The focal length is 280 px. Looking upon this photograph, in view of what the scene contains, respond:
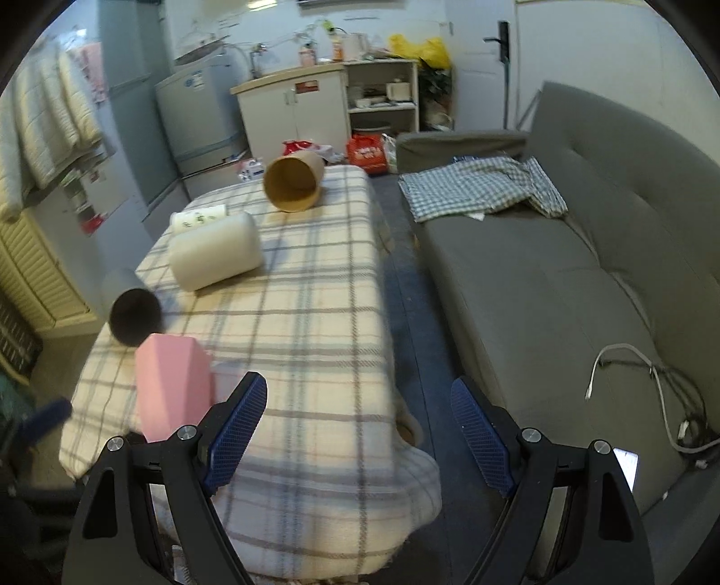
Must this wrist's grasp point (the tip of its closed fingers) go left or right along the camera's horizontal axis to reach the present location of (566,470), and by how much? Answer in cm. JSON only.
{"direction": "right", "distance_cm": 6.1}

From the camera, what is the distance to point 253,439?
0.581 feet

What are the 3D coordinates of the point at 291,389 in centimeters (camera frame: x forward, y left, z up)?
(20.5, 5.4, -6.8)

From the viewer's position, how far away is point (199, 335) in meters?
0.251

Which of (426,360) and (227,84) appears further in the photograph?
(227,84)

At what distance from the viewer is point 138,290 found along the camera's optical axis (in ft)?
0.741

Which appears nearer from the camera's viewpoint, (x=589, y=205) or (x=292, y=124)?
(x=589, y=205)

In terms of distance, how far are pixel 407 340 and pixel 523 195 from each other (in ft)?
1.895

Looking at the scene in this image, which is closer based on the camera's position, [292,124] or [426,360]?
[426,360]

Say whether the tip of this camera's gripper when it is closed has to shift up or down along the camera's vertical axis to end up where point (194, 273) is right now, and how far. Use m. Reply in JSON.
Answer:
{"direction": "up", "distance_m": 0.069}

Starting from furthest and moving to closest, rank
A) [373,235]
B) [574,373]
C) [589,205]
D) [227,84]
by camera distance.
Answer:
[227,84] → [589,205] → [574,373] → [373,235]

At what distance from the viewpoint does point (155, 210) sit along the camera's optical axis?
134.6 cm

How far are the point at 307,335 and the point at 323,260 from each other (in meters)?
0.103

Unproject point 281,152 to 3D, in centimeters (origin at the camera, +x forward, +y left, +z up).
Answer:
(168.2, 55.0, 105.0)

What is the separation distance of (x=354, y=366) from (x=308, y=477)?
3.67 inches

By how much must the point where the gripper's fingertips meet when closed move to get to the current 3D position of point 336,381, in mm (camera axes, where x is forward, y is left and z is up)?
(78, 20, -24)

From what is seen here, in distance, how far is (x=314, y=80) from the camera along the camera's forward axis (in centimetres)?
132.8

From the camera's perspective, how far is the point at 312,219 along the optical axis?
0.376 metres

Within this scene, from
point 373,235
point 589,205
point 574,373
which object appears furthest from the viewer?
point 589,205

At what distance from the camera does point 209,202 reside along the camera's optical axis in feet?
1.607

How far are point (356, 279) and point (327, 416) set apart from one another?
5.64 inches

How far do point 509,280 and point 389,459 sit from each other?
1.655 ft

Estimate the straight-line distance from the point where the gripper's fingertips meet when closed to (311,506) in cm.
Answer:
10.2

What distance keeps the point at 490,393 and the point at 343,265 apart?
1.062ft

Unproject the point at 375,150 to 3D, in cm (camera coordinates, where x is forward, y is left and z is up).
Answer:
(159.1, -9.9, 97.9)

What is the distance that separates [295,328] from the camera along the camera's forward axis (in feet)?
0.811

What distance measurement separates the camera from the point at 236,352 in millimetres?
234
